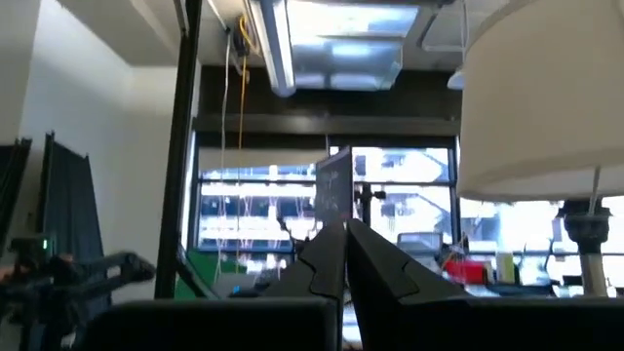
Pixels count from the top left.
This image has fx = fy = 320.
<question>I'd like the distance from the camera to point <359, 18>. (in m)</question>
<answer>2.82 m</answer>
<question>what is distance of point <393, 233> to the camera
(in m)</question>
<answer>3.69 m</answer>
<question>Give the depth of point <565, 139> relative to the camera. (in m)</question>
<answer>0.27 m</answer>
<question>Tell me which of point <434, 57> and point <18, 87> sits nearer to the lens.</question>
<answer>Point <18, 87></answer>
<question>Point <419, 224> vs point <19, 60>, which is nearer the lens?</question>
<answer>Point <19, 60></answer>
